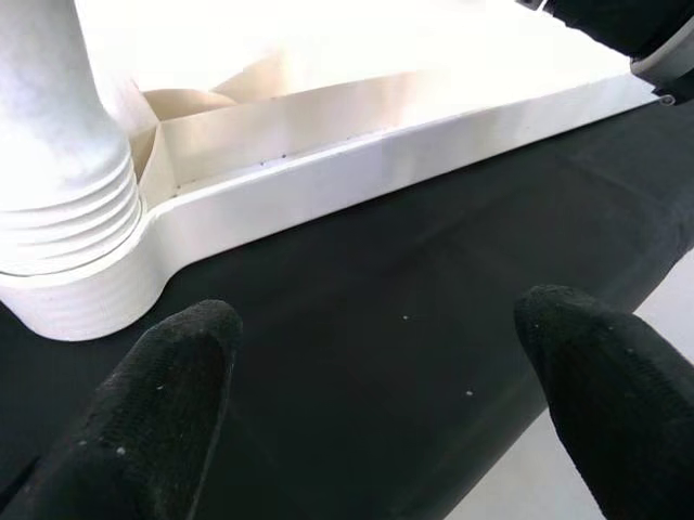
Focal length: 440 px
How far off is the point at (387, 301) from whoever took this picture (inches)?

About 8.2 in.

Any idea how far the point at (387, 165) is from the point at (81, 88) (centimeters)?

About 15.4 cm apart.

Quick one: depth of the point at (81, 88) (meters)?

The point at (81, 88) sits about 0.129 m away.

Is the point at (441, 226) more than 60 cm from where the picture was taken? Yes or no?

No.

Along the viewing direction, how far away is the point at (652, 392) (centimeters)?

It's roughly 6.3 cm from the lens.

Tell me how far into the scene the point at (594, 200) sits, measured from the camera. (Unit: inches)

I'd estimate 11.2 in.

